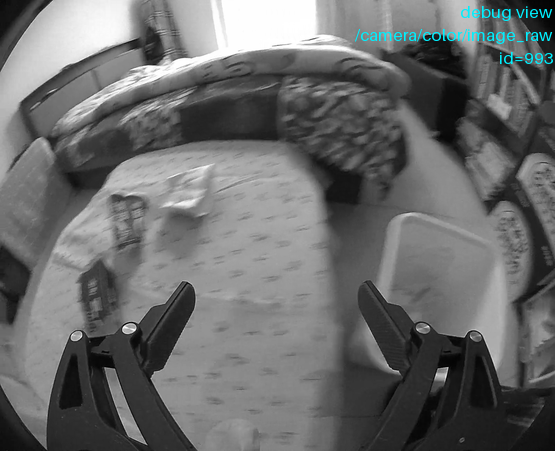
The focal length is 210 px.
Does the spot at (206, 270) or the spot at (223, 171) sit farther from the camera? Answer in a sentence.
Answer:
The spot at (223, 171) is farther.
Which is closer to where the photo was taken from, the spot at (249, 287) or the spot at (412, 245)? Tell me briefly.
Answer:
Closer: the spot at (249, 287)
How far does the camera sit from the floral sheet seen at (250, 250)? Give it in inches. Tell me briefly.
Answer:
Maybe 10.4 inches.
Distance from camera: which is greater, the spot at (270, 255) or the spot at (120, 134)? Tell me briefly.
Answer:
The spot at (120, 134), by depth.
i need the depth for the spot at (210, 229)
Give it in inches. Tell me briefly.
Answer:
Close to 11.5 inches.
